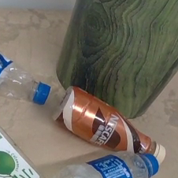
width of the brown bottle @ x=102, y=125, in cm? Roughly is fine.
Around 5cm.
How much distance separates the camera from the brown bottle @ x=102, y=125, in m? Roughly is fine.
Around 0.41m.
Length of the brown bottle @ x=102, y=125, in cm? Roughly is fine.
Around 14cm.
